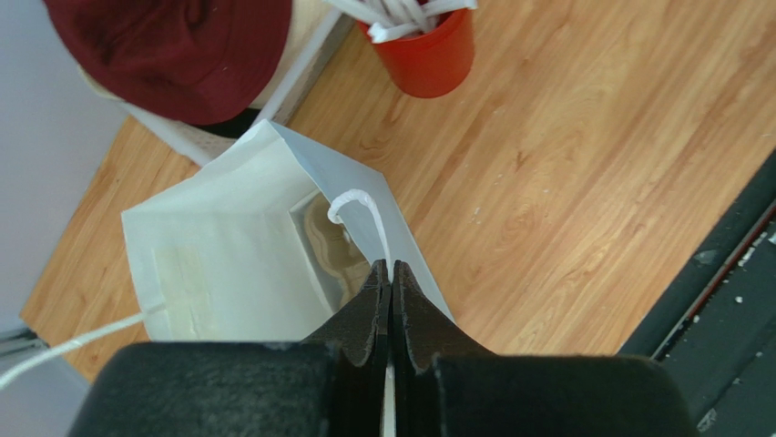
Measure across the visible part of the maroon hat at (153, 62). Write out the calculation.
Physical size ≈ 19.0 cm
Edge pixels: (78, 62), (278, 62)
Size in pixels = 278 - 78 = 200 px
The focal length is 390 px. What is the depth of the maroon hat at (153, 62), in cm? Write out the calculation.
Distance from the camera = focal length * physical size / size in pixels = 390 * 19.0 / 200 = 37.0 cm
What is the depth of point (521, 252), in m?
0.448
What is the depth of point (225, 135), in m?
0.468
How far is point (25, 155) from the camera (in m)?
0.485
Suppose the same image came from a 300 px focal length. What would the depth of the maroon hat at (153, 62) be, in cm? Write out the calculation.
Distance from the camera = focal length * physical size / size in pixels = 300 * 19.0 / 200 = 28.5 cm
